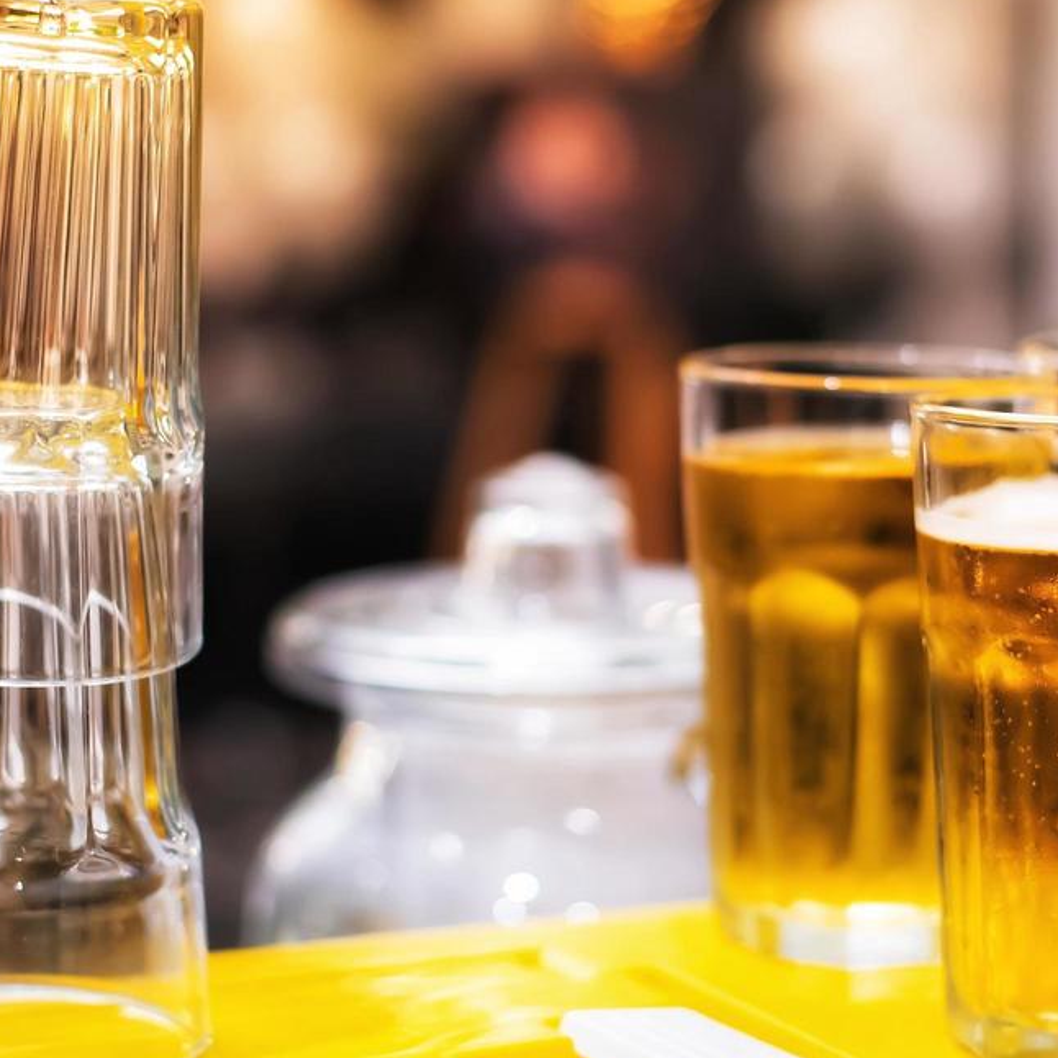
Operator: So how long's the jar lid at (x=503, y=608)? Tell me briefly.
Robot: close to 0.118 m
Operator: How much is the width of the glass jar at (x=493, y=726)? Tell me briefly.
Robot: Looks like 0.131 m.
